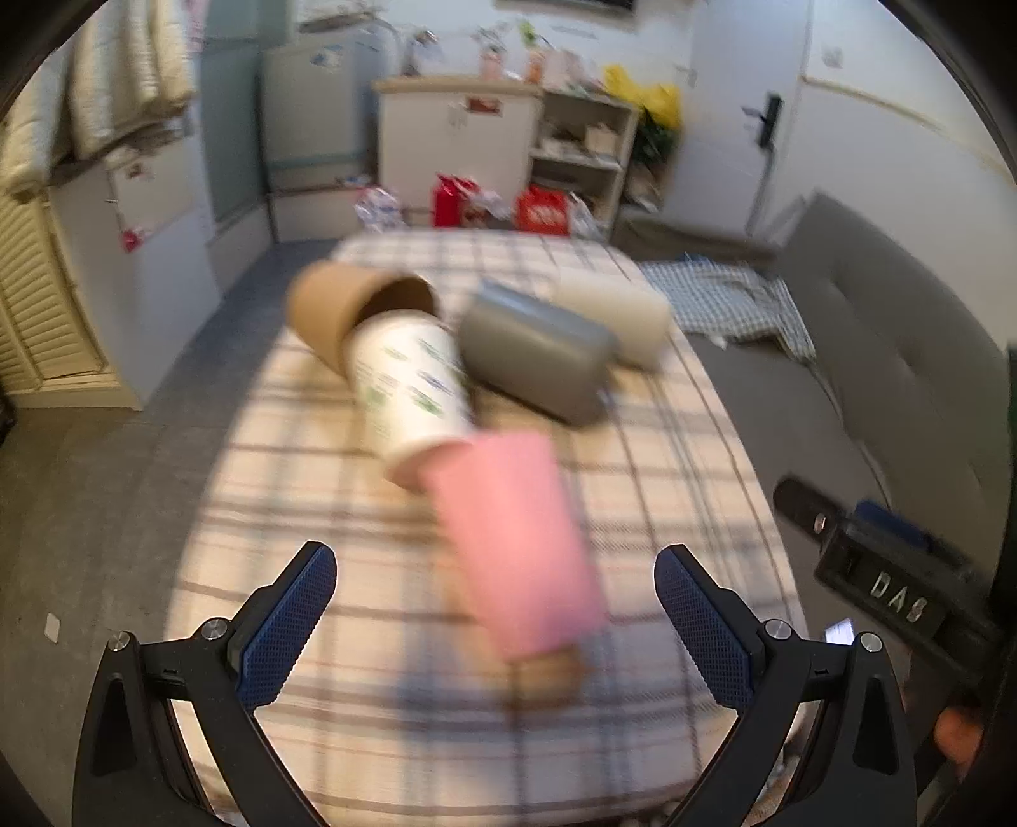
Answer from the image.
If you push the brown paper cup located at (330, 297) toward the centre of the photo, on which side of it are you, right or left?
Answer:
left
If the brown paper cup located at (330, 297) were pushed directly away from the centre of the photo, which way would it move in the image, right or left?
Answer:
left
